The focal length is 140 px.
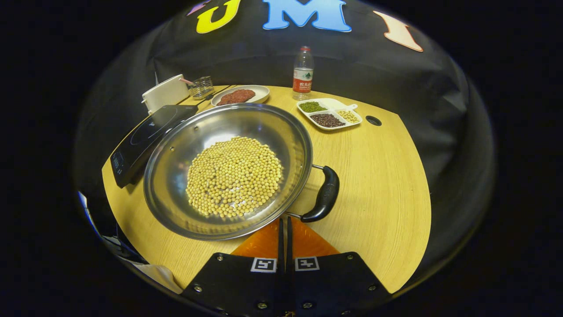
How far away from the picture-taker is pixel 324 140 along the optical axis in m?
0.290

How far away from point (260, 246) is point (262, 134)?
8.08 inches

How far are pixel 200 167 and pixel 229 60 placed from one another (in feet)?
1.987

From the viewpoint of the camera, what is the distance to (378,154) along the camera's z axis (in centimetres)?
25.4

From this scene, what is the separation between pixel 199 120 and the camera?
235mm

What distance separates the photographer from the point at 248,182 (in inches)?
7.95

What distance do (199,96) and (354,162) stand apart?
0.631 m

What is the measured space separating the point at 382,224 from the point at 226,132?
335mm

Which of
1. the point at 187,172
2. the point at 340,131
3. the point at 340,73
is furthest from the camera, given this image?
the point at 340,73

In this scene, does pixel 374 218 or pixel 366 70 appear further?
pixel 366 70

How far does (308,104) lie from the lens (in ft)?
1.266

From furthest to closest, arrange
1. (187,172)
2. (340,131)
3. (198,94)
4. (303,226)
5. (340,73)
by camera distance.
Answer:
(198,94) > (340,73) > (340,131) > (187,172) > (303,226)

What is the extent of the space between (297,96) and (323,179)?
0.338 meters

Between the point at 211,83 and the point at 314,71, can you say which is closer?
the point at 314,71

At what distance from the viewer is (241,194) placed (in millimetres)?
190

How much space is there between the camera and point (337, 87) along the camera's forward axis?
0.438 m

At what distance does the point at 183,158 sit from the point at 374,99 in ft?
2.037

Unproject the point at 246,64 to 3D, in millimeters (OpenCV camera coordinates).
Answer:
(-160, -493, 470)

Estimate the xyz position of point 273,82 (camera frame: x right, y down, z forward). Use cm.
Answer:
(-3.5, -38.8, 52.5)

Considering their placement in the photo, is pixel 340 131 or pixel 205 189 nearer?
pixel 205 189

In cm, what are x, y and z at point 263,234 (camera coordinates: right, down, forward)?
(-1.6, 7.2, 10.8)

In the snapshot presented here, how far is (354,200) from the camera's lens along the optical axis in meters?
0.193

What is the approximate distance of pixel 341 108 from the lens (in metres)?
0.358
